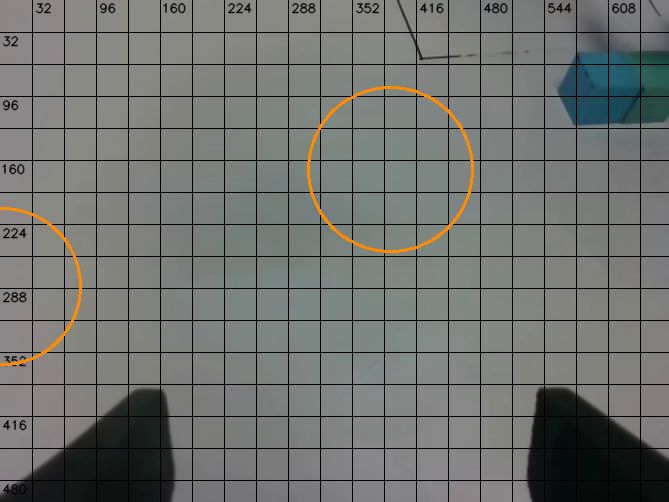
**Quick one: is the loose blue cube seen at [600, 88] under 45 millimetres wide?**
Nope

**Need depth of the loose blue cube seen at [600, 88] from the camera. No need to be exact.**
438 millimetres

